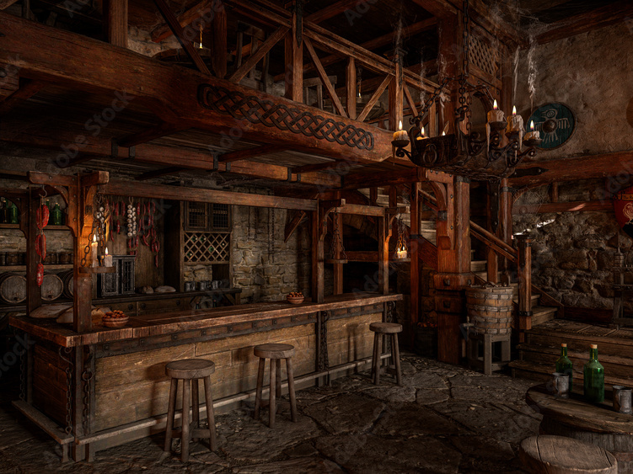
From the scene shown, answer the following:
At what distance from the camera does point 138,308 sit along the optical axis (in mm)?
7336

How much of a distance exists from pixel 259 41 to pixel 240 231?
3751 millimetres

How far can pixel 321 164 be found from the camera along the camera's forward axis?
20.4 ft

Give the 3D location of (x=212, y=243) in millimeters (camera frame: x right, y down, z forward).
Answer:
(-1993, 129, 8438)

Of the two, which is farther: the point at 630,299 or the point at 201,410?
the point at 630,299

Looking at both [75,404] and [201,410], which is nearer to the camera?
[75,404]

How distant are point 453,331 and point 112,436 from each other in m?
5.10

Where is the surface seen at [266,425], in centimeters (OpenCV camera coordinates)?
(-52, 197, 461)

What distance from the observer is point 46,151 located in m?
4.86

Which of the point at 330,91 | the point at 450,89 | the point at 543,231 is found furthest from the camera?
the point at 543,231

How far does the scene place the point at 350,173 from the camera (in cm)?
722

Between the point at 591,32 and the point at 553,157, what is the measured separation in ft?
7.01

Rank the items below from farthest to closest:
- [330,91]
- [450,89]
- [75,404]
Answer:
[450,89] → [330,91] → [75,404]

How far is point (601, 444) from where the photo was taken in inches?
118

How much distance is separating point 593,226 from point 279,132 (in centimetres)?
641

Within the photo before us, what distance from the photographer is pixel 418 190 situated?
7.30 meters

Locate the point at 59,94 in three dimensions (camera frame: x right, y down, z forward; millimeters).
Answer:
(-1955, -1082, 3315)

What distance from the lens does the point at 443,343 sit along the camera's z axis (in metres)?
7.22

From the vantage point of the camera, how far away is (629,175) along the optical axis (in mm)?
7409

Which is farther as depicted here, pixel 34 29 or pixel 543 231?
pixel 543 231

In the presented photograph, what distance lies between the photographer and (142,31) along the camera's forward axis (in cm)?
601

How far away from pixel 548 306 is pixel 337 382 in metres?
4.48

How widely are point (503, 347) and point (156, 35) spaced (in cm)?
668
